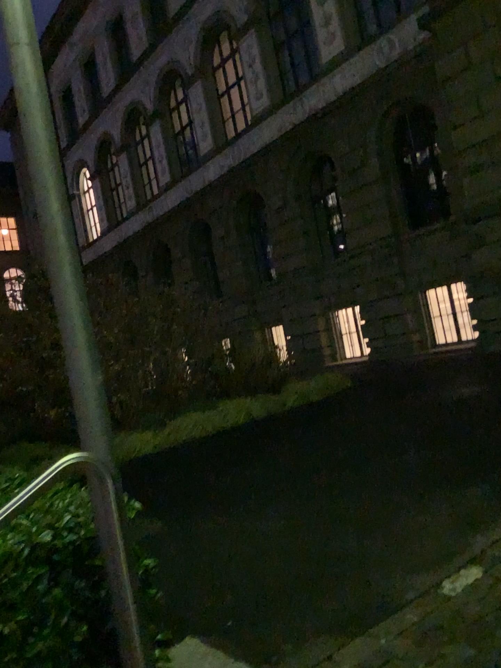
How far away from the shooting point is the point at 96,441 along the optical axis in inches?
68.1

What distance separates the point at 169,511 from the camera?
4.67 m

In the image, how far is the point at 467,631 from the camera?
79.0 inches

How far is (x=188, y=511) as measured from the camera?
4551 millimetres

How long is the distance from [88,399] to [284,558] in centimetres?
172

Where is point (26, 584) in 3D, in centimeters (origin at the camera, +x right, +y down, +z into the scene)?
(-83, 96, 207)

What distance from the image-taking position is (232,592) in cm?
276

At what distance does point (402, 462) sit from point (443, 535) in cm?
164

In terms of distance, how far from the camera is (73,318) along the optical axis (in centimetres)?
193

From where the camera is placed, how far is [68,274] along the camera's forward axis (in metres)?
1.96

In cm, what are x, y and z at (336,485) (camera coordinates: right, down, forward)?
(68, 124, 433)

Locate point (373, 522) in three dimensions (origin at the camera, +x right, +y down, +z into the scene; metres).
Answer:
(0.75, 1.18, 3.36)

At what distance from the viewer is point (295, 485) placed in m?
4.62

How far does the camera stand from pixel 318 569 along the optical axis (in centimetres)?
283

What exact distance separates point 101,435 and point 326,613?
1300 millimetres
